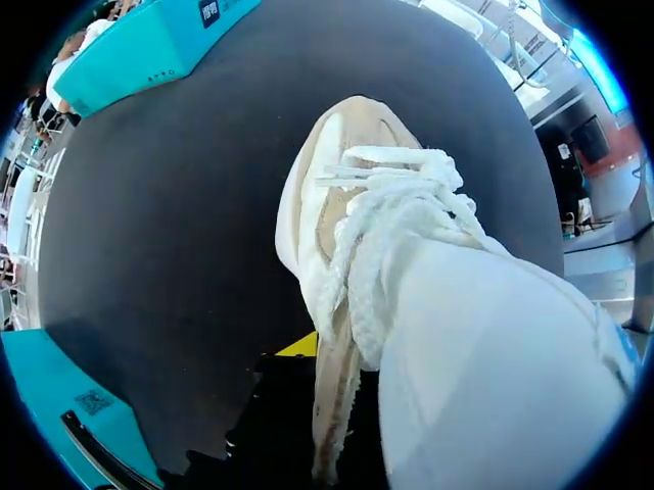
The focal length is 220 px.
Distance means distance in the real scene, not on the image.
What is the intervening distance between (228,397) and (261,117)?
0.25 metres

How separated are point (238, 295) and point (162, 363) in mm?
108

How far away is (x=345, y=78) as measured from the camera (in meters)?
0.19

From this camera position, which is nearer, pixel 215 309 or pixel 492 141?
pixel 215 309

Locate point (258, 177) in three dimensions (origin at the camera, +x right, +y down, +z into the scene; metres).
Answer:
(-0.055, -0.060, 0.164)

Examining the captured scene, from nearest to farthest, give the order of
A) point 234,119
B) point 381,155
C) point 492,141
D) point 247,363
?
1. point 381,155
2. point 247,363
3. point 234,119
4. point 492,141

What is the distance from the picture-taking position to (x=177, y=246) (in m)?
0.15

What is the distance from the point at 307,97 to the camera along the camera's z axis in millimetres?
179

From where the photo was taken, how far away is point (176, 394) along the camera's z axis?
0.427 ft

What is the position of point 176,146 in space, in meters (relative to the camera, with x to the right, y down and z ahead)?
(-0.147, -0.103, 0.159)

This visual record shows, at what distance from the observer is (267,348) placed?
0.15 meters

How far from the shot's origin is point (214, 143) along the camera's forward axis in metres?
0.16

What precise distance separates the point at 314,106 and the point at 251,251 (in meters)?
0.15

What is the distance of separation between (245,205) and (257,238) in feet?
0.09

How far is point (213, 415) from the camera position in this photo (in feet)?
0.43

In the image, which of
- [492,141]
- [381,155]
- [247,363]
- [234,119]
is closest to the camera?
[381,155]

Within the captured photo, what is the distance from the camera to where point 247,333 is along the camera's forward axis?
0.15 m

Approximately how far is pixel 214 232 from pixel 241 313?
0.220 feet

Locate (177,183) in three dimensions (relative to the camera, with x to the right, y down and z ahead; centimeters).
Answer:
(-13.3, -6.0, 15.5)

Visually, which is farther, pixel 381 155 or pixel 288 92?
pixel 288 92

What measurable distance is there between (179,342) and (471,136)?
1.269ft

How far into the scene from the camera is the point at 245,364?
0.14 metres

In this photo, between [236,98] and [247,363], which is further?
[236,98]
